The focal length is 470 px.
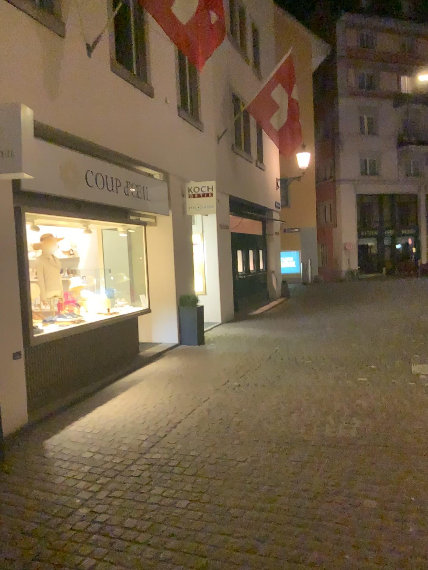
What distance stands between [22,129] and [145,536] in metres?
3.26

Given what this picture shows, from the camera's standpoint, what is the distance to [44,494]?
11.1 feet

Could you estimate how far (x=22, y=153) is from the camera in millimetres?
4004

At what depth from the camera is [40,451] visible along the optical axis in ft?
13.3

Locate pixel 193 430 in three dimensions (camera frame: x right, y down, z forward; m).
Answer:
(-0.18, 1.40, 4.38)

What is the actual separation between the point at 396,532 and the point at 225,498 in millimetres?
1068

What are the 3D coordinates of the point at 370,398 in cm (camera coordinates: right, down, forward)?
(159, 121, 478)

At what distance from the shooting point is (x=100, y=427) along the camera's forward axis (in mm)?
4535

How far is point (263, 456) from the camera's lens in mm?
3699

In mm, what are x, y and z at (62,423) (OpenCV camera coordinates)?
(-1477, 1417, 4641)

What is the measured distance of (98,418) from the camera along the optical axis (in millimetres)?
4758

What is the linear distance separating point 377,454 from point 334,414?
897 millimetres

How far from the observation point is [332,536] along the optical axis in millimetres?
2619

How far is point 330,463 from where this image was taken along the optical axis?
349 centimetres

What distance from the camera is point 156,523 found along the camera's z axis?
2.93 m
